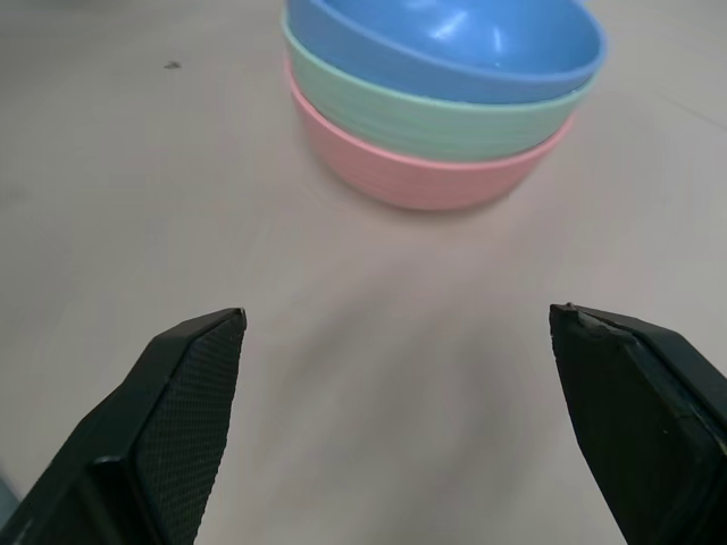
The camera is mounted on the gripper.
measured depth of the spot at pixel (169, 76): 28cm
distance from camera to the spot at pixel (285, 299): 21cm
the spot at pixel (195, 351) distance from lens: 7cm
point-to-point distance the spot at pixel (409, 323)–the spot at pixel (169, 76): 22cm
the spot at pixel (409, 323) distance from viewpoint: 21cm
